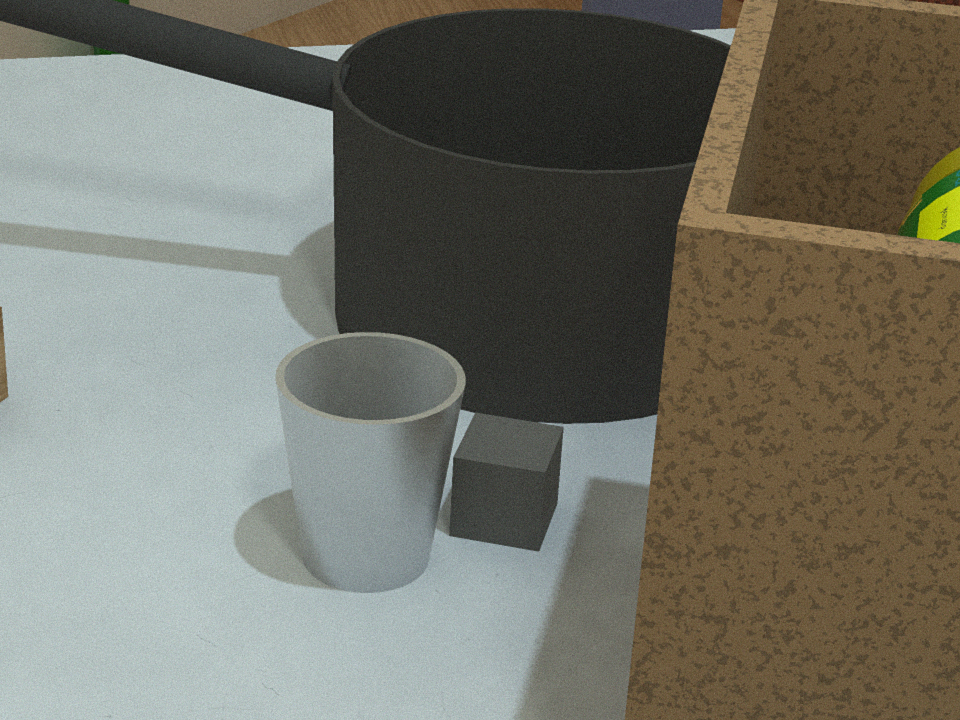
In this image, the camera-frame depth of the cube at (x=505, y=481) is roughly 0.73 metres.
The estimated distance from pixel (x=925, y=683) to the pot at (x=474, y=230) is 0.33 metres.
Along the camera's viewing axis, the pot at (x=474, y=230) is 0.79 metres out.
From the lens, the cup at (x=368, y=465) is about 0.68 metres away.
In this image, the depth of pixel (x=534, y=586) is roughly 0.72 metres.
